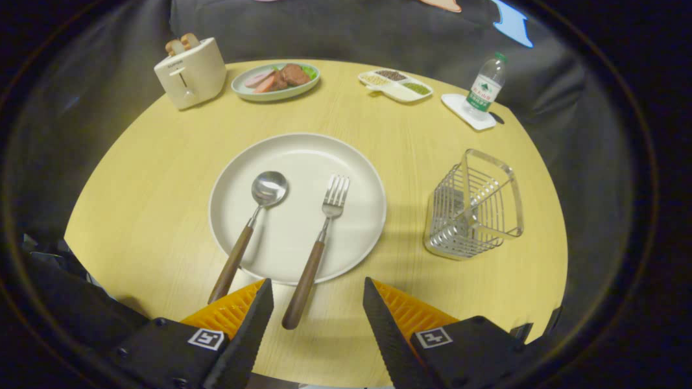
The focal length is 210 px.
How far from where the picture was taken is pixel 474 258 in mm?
239

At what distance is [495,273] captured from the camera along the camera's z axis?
8.91 inches

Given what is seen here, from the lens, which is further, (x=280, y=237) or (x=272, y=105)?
(x=272, y=105)

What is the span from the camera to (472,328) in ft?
0.21

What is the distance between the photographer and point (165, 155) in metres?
0.30

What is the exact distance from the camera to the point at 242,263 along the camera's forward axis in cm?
20.0

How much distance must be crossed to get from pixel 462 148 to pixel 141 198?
0.60 meters

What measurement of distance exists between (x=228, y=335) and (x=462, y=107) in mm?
608

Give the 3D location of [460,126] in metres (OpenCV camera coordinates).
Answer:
(0.262, -0.177, 0.407)

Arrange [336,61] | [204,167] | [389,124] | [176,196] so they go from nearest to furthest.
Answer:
[176,196] → [204,167] → [389,124] → [336,61]

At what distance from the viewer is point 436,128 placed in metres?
0.39

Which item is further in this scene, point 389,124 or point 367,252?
point 389,124

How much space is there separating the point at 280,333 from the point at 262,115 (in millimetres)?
416

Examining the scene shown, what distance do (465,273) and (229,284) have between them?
0.886 ft

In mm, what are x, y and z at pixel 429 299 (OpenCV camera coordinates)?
(100, 137, 205)

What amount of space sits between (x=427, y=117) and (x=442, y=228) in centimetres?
30.5

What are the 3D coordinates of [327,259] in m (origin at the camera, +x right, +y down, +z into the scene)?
(-0.019, 0.081, 0.220)

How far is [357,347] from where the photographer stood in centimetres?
16.6

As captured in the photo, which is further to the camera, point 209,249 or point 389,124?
point 389,124

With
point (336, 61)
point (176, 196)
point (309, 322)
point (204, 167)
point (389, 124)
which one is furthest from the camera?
point (336, 61)

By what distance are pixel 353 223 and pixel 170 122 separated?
523mm

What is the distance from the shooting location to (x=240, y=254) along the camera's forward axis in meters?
0.18

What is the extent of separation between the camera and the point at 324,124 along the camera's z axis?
1.187 feet
